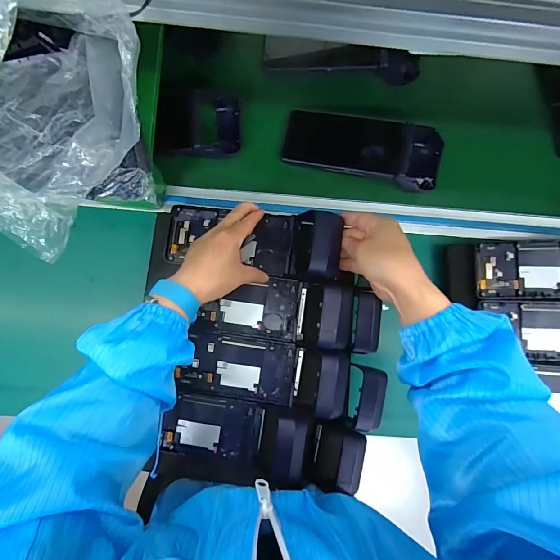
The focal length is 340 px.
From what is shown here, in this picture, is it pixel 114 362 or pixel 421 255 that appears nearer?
pixel 114 362

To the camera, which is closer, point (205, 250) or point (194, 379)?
point (205, 250)

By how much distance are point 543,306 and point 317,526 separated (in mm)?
466

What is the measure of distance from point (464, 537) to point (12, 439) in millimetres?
353

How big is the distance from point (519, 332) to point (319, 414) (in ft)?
1.02

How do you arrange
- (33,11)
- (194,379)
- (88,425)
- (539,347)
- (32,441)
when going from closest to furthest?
(32,441)
(88,425)
(33,11)
(194,379)
(539,347)

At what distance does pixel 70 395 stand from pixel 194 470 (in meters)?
0.23

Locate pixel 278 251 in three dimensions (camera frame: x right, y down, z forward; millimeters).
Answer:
(-4, -36, 447)

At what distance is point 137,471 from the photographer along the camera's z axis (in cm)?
31.8

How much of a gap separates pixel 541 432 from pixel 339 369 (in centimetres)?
18.9

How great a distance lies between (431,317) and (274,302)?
194 millimetres

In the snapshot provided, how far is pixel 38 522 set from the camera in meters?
0.21

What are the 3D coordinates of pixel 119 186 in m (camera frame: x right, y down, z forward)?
(-0.171, -0.098, 0.356)

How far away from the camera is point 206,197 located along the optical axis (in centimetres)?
52.3

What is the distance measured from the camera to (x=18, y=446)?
0.785ft

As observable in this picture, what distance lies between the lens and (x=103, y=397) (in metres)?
0.28

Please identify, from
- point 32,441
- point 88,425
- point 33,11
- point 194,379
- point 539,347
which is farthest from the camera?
point 539,347

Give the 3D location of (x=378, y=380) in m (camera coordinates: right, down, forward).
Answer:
(0.124, 0.129, 0.450)

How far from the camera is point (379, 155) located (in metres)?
0.64

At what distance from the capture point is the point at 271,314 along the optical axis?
0.45m

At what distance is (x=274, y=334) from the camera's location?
44.5cm

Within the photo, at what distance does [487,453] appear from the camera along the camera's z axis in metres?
0.29

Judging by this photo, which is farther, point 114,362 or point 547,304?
point 547,304
